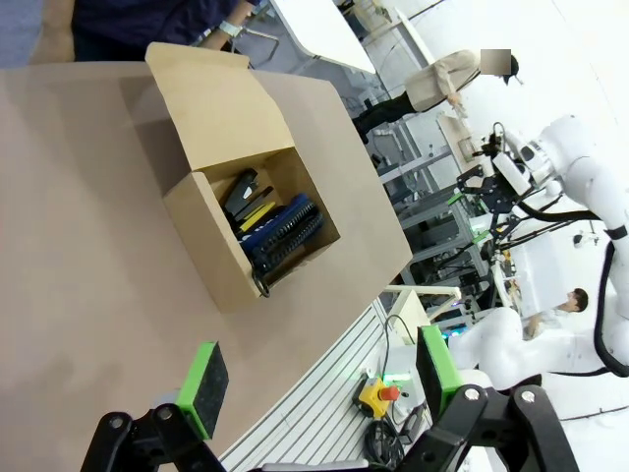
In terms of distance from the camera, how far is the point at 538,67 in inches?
116.29

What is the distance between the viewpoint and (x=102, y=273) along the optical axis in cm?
37.3

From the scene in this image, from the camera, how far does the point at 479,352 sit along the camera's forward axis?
807 mm

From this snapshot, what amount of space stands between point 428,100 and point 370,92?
1291 mm

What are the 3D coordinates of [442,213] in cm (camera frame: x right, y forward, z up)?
(96.9, 260.1, 20.8)

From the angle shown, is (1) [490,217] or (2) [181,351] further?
(1) [490,217]

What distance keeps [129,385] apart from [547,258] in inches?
105.09

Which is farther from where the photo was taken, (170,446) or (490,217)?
(490,217)

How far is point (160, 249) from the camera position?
1.467 feet

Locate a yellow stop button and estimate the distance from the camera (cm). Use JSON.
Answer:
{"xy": [377, 396], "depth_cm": 82.6}

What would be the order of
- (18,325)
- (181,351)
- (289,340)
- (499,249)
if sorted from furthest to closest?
1. (499,249)
2. (289,340)
3. (181,351)
4. (18,325)

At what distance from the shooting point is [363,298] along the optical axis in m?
0.77

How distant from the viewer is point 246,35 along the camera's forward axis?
7.072 feet

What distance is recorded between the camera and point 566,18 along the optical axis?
2.57m

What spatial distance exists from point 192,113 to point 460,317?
9.060 feet

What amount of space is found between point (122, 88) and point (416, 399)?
1018mm

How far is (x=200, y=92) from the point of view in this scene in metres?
0.47

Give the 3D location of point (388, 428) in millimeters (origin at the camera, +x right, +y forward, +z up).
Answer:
(200, 869, -509)
